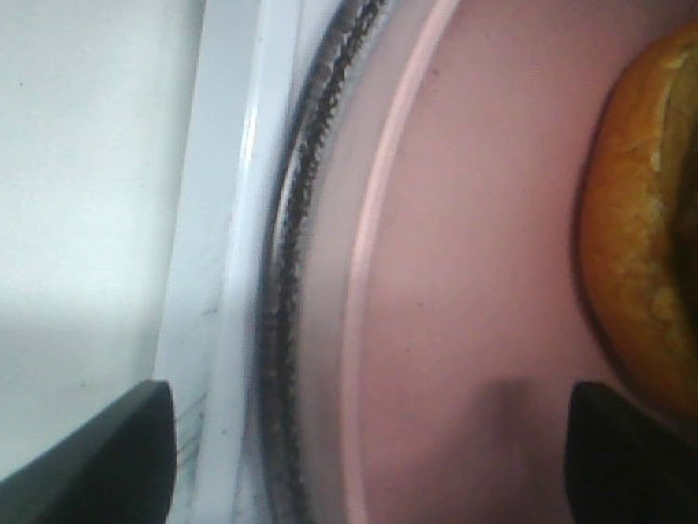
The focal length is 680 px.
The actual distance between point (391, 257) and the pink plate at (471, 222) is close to 0.023 m.
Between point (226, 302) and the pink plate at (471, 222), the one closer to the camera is point (226, 302).
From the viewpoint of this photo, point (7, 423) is 0.150 m away.
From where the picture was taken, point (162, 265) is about 0.166 m away.
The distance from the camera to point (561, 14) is 0.156 m.
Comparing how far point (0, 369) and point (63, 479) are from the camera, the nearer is point (63, 479).
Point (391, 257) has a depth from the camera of 0.138 m.
